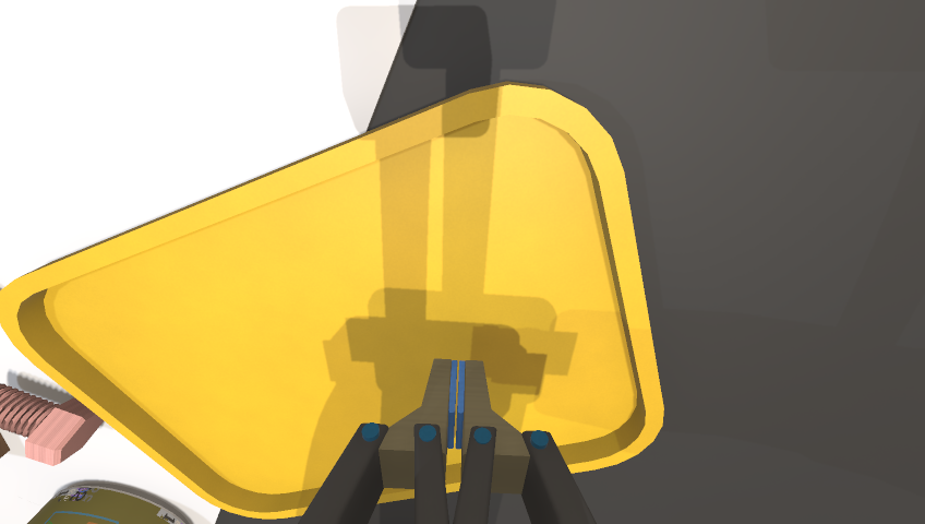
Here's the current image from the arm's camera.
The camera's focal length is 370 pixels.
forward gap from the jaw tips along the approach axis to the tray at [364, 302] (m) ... 0.021
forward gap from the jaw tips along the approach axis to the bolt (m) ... 0.009
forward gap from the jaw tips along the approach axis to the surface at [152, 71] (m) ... 0.027
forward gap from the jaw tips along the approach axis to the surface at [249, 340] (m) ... 0.022
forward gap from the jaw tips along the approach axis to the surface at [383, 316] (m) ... 0.021
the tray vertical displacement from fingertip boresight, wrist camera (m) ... 0.016 up
